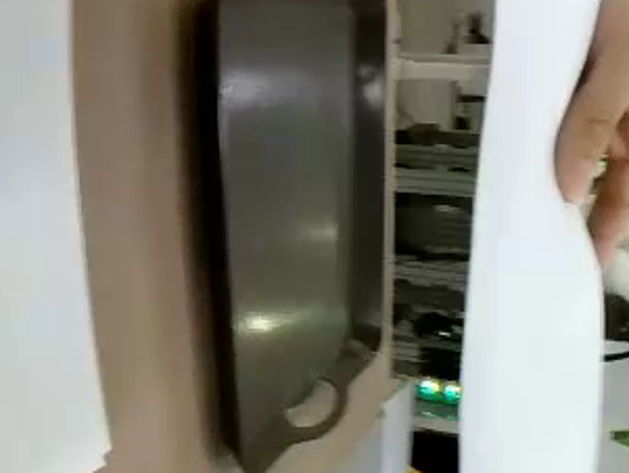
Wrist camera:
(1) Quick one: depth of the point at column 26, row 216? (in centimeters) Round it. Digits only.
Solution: 38
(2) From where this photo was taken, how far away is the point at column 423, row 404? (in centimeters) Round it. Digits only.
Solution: 264
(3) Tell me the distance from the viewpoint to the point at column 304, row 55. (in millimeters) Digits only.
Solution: 624
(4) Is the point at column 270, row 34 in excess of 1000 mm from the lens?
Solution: Nope.
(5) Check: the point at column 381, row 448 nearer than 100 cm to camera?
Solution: Nope.
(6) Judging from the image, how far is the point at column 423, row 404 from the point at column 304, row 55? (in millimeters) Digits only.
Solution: 2185
